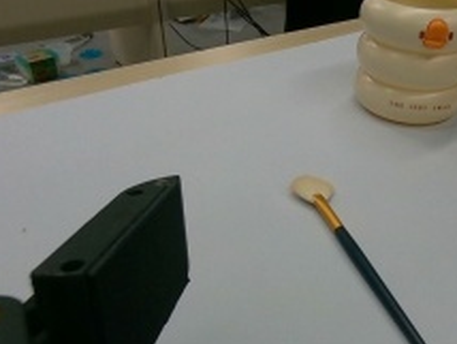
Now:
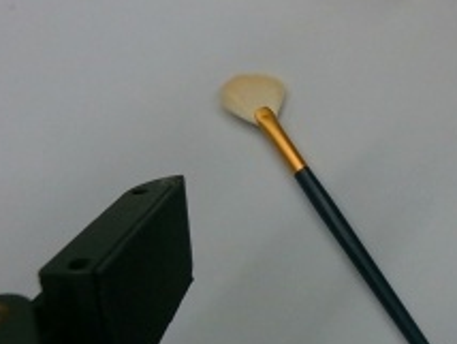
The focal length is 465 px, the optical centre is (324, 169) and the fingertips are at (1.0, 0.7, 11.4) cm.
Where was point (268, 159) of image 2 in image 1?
[316, 223]
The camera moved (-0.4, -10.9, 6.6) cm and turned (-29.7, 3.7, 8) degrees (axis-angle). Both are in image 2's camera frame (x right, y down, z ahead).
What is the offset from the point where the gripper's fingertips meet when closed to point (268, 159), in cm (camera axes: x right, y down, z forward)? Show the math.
Match in image 1: (316, 223)
Lens distortion: small
Without the rotation = (316, 223) rotated by (29.7, -3.7, -8) degrees = (274, -26)
Disparity in y = -26 - 159 = -185 px
Pixels from centre = -26 - 169 = -195 px
Depth = (focal length × move down - pixels from centre × move ahead) / disparity = (465 × (-10.9) - (-195) × 6.6) / (-185) = (-5068.5 - (-1287)) / (-185) = -3781.5 / (-185) = 20.4 cm
Right of the camera = (x - centre x) × depth / focal length = (268 - 324) × 20.4 / 465 = -2.5 cm
Down from the camera = (y - centre y) × depth / focal length = (159 - 169) × 20.4 / 465 = -0.4 cm
Offset = (right, down, depth) - fingertips = (-2.5, -0.4, 20.4) - (1.0, 0.7, 11.4) = (-3.5, -1.1, 9.0) cm
Is that point where the fingertips would close? no
